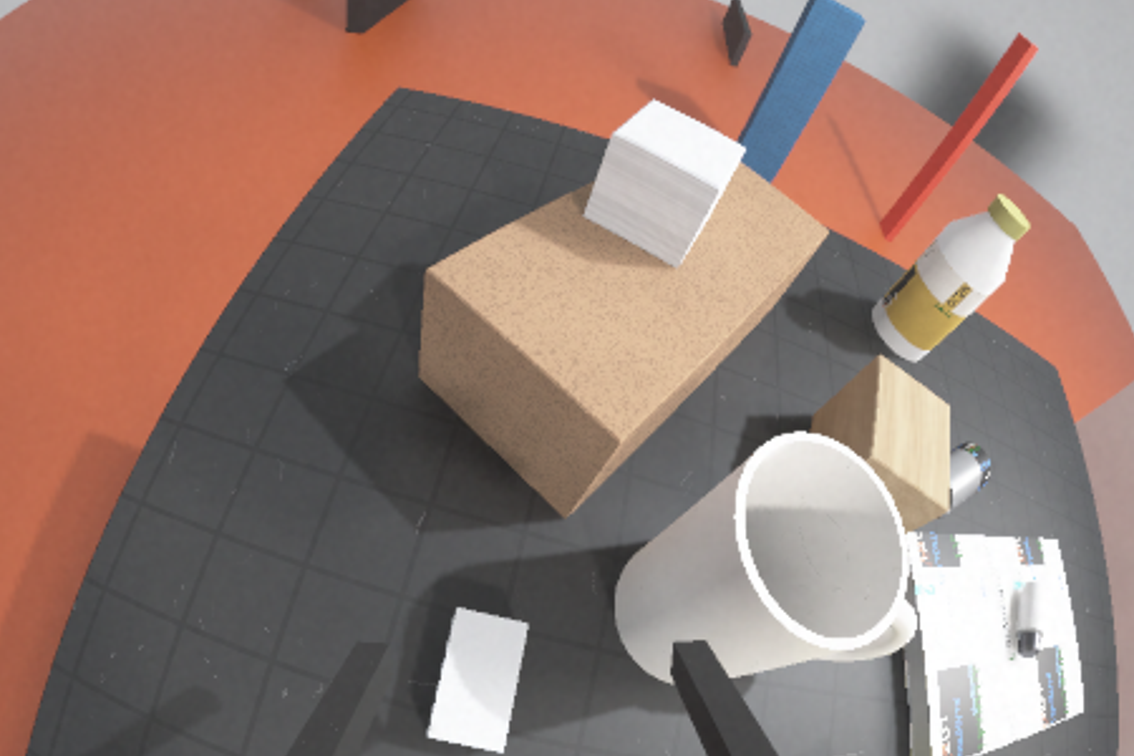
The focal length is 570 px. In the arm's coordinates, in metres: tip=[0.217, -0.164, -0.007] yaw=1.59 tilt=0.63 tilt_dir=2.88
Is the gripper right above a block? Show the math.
Block: pixel (477, 681)
Going straight down, the gripper lands at: (494, 679)
Error right in the picture ≈ -0.006 m
Error up in the picture ≈ -0.001 m
Picture right, in the arm's axes = (cos(yaw), sin(yaw)) = (cos(1.59), sin(1.59)) = (-0.019, 1.000)
Picture up, in the arm's axes = (-sin(yaw), cos(yaw)) = (-1.000, -0.019)
Move = error right × picture right + error up × picture up = -0.006 × (-0.019, 1.000) + (-0.001) × (-1.000, -0.019) = (0.001, -0.006) m
New position = tip + move = (0.217, -0.164) + (0.001, -0.006) = (0.218, -0.170) m
Distance to move = √(0.001² + (-0.006)²) = 0.006 m
Lined up (within 0.02 m)? 0.006 < 0.02, so yes
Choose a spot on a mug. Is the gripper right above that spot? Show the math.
Mug: pixel (800, 553)
Going straight down, the gripper lands at: (494, 679)
Error right in the picture ≈ 0.119 m
Error up in the picture ≈ 0.044 m
Picture right, in the arm's axes = (cos(yaw), sin(yaw)) = (cos(1.59), sin(1.59)) = (-0.019, 1.000)
Picture up, in the arm's axes = (-sin(yaw), cos(yaw)) = (-1.000, -0.019)
Move = error right × picture right + error up × picture up = 0.119 × (-0.019, 1.000) + 0.044 × (-1.000, -0.019) = (-0.046, 0.118) m
New position = tip + move = (0.217, -0.164) + (-0.046, 0.118) = (0.171, -0.046) m
Distance to move = √((-0.046)² + 0.118²) = 0.127 m
Lined up (within 0.02 m)? 0.127 ≥ 0.02, so no
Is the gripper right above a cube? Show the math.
Cube: pixel (661, 180)
Going straight down, the gripper lands at: (494, 679)
Error right in the picture ≈ 0.049 m
Error up in the picture ≈ 0.171 m
Picture right, in the arm's axes = (cos(yaw), sin(yaw)) = (cos(1.59), sin(1.59)) = (-0.019, 1.000)
Picture up, in the arm's axes = (-sin(yaw), cos(yaw)) = (-1.000, -0.019)
Move = error right × picture right + error up × picture up = 0.049 × (-0.019, 1.000) + 0.171 × (-1.000, -0.019) = (-0.172, 0.046) m
New position = tip + move = (0.217, -0.164) + (-0.172, 0.046) = (0.045, -0.118) m
Distance to move = √((-0.172)² + 0.046²) = 0.178 m
Lined up (within 0.02 m)? 0.178 ≥ 0.02, so no
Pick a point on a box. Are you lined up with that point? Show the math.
Box: pixel (598, 328)
Going straight down, the gripper lands at: (494, 679)
Error right in the picture ≈ 0.029 m
Error up in the picture ≈ 0.120 m
Picture right, in the arm's axes = (cos(yaw), sin(yaw)) = (cos(1.59), sin(1.59)) = (-0.019, 1.000)
Picture up, in the arm's axes = (-sin(yaw), cos(yaw)) = (-1.000, -0.019)
Move = error right × picture right + error up × picture up = 0.029 × (-0.019, 1.000) + 0.120 × (-1.000, -0.019) = (-0.121, 0.027) m
New position = tip + move = (0.217, -0.164) + (-0.121, 0.027) = (0.096, -0.137) m
Distance to move = √((-0.121)² + 0.027²) = 0.124 m
Lined up (within 0.02 m)? 0.124 ≥ 0.02, so no
